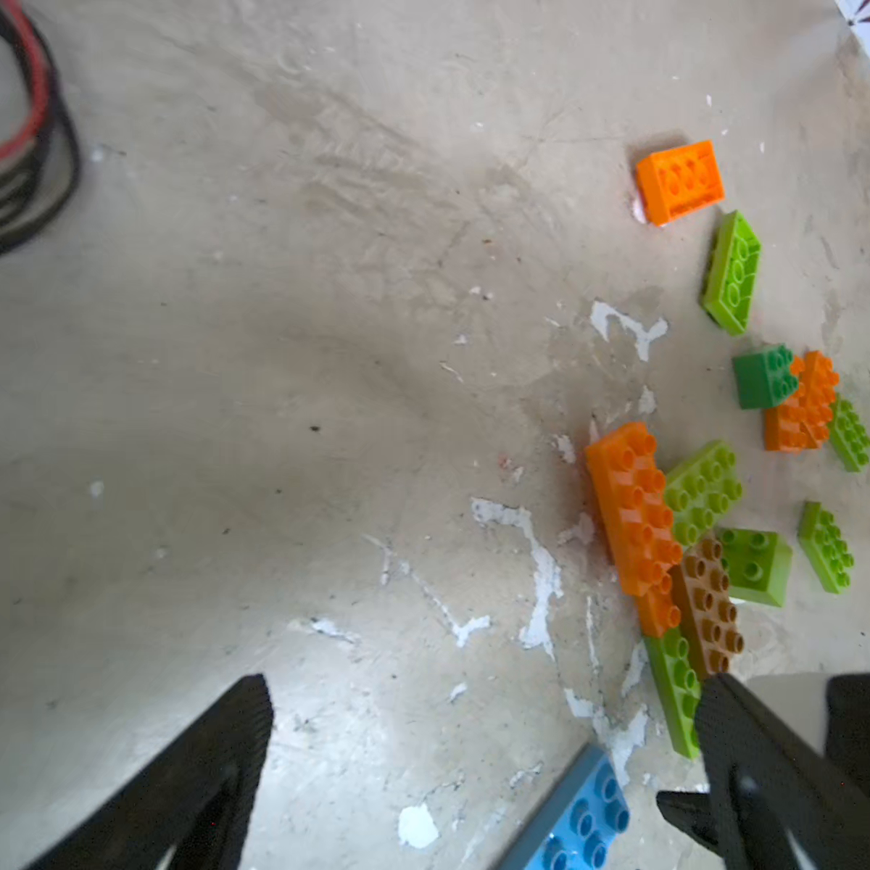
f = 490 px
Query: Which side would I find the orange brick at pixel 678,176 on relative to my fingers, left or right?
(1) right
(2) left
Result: 1
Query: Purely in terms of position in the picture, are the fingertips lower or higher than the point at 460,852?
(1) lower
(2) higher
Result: 2
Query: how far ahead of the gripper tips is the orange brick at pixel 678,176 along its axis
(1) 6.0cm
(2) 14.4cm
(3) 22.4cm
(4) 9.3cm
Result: 3
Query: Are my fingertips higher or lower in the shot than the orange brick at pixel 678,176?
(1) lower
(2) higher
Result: 1
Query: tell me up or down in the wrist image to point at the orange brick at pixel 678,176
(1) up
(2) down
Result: 1
